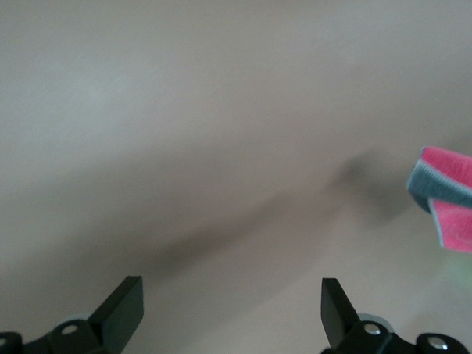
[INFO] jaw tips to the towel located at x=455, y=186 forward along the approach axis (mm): 126
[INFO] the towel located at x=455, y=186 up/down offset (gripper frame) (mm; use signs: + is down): -36
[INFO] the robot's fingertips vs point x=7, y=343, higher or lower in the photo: higher
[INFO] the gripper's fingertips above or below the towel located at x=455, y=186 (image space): below
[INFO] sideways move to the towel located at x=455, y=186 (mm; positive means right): +204
